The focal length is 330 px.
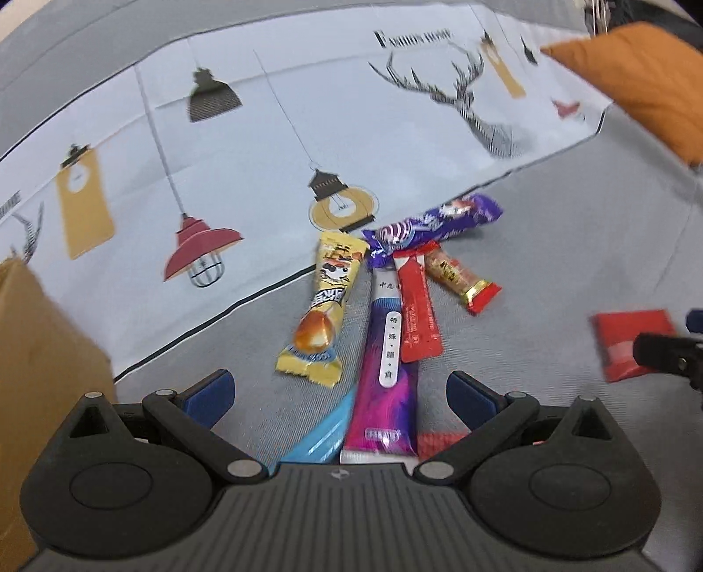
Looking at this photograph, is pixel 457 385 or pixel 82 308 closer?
pixel 457 385

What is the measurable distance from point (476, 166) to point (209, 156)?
28.1 cm

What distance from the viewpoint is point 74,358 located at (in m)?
0.174

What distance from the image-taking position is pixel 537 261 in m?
0.229

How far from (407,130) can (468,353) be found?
261mm

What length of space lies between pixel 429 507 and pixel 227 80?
379 mm

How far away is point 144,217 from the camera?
0.844ft

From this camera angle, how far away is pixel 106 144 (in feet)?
0.797

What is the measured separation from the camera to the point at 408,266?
0.758 feet

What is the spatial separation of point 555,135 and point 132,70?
566mm

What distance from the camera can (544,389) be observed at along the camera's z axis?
16.3cm

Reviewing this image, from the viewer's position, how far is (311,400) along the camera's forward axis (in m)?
0.188

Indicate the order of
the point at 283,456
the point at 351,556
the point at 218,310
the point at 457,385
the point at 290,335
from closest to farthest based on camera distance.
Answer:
the point at 351,556 < the point at 457,385 < the point at 283,456 < the point at 290,335 < the point at 218,310

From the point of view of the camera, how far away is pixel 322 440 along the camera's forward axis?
163 millimetres

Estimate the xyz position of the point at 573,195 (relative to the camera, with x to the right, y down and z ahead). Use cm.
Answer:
(24.7, -10.8, 27.8)

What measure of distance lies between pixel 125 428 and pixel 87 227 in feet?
0.908

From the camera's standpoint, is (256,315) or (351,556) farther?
(256,315)

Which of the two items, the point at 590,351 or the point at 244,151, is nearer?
the point at 590,351

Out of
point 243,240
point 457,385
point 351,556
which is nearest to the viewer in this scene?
point 351,556

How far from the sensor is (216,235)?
0.272 m

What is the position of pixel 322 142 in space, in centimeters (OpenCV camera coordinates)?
(-2.2, -15.5, 30.8)

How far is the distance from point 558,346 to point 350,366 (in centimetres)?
13.7

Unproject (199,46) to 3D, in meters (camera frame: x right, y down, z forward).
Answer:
(-0.164, -0.282, 0.263)
